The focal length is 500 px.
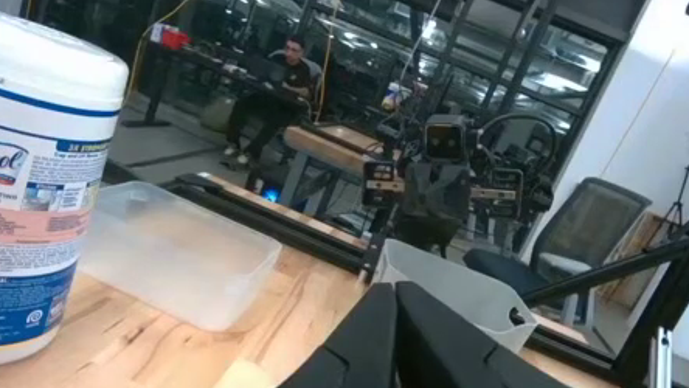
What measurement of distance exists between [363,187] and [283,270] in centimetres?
16.1

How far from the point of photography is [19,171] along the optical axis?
0.949 feet

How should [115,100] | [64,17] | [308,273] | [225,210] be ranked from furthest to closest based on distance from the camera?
1. [64,17]
2. [225,210]
3. [308,273]
4. [115,100]

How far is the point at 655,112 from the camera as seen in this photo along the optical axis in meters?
3.755

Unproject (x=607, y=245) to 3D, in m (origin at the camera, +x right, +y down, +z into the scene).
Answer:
(1.264, 0.251, 2.375)

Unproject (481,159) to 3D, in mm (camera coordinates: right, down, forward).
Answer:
(167, -42, 609)

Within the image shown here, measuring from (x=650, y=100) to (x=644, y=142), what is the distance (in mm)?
314

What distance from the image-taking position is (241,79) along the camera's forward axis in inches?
174.31

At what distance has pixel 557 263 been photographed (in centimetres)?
226.6

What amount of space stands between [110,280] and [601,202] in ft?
8.392

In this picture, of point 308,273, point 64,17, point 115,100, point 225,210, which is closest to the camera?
point 115,100

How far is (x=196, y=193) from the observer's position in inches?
31.07

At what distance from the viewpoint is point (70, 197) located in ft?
1.043

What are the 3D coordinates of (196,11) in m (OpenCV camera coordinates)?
(-1.281, -1.575, 4.410)

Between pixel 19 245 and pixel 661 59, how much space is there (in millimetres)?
4371

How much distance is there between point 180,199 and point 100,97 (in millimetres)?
331

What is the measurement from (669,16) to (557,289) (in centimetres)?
386.4

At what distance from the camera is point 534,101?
383.1 centimetres

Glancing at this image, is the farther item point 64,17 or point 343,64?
point 64,17

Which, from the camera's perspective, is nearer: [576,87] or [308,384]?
[308,384]

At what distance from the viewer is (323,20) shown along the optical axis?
13.912 feet

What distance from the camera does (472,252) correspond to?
2.646 m
